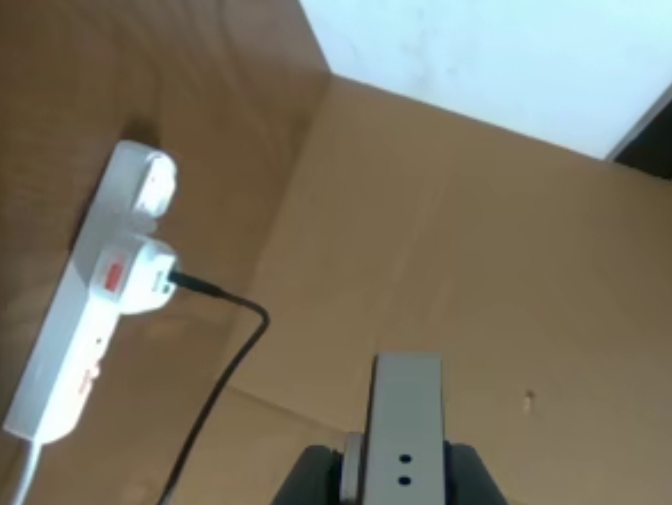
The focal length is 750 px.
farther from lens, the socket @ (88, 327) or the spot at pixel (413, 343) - the spot at pixel (413, 343)
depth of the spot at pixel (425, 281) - 34.9in
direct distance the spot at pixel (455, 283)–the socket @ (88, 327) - 18.9in
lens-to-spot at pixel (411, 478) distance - 3.2in
